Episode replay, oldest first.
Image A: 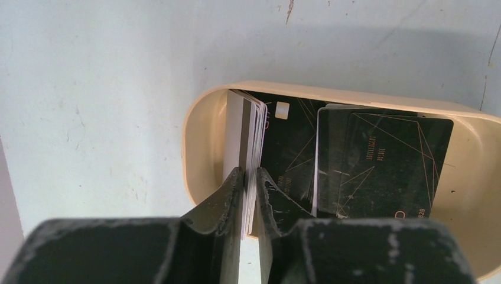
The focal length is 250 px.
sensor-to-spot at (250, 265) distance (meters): 0.239
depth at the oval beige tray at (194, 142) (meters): 0.181
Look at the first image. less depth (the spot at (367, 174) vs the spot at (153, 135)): spot at (367, 174)
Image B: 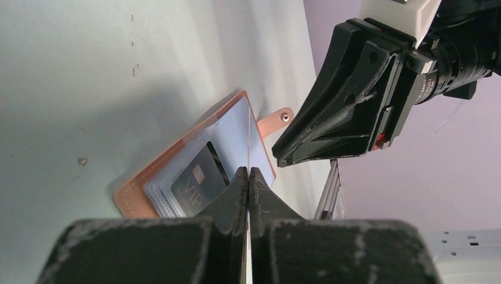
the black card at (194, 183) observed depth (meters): 0.160
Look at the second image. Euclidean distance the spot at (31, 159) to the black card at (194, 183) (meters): 0.083
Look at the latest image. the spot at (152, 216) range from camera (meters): 0.139
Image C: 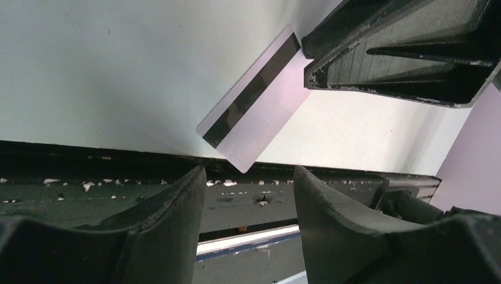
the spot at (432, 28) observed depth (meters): 0.111
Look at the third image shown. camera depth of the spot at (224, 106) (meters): 0.146
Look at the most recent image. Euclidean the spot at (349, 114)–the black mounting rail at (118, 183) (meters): 0.199
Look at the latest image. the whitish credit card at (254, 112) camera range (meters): 0.161
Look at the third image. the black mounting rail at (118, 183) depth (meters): 0.122
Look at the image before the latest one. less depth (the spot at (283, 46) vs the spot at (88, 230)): spot at (88, 230)
